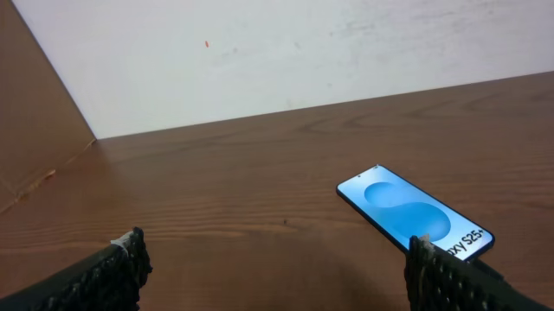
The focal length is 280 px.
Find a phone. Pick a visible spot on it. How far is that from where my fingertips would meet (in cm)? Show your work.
Where the fingertips would meet: pixel (276, 255), depth ~ 9.5 cm
Phone: pixel (407, 214), depth ~ 29.6 cm
Ahead = object depth - fingertip depth = 29.6 - 9.5 = 20.1 cm
Right of the fingertips ~ 13.6 cm
Down from the fingertips ~ 2.9 cm
Total distance = sqrt(ahead**2 + right**2 + down**2) = sqrt(20.1**2 + 13.6**2 + 2.9**2) = 24.4 cm
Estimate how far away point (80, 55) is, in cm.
59.0
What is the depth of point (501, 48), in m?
0.523
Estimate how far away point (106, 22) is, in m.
0.551
